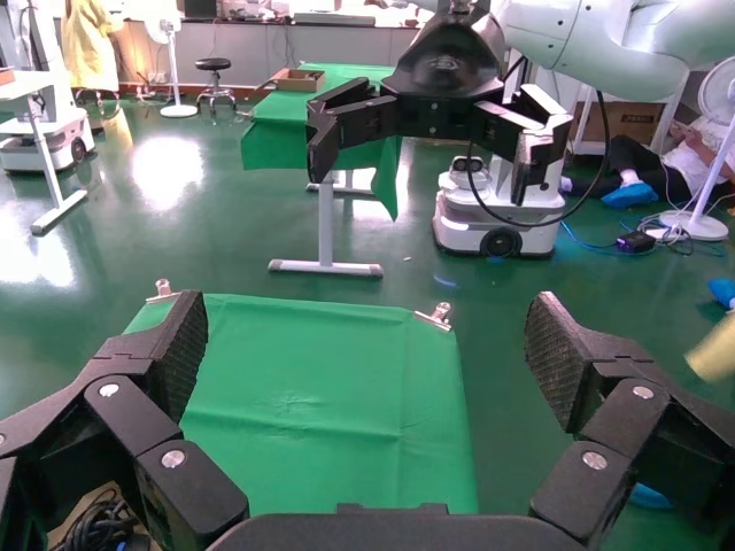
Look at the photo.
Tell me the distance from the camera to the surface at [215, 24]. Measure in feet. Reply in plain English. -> 15.1 feet, roughly.
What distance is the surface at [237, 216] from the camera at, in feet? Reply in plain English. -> I'd say 9.5 feet.
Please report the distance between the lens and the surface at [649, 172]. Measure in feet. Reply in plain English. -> Roughly 10.2 feet from the viewpoint.
